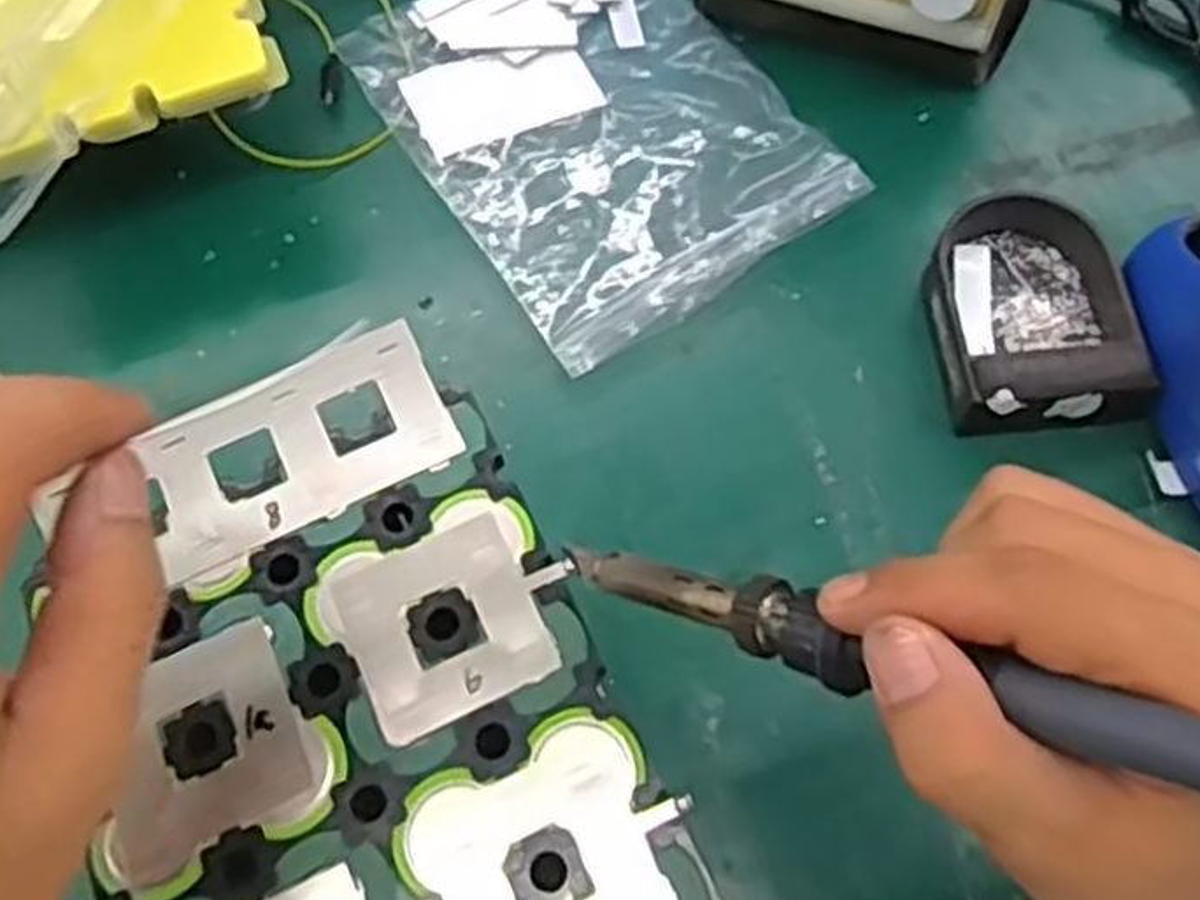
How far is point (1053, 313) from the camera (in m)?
0.487
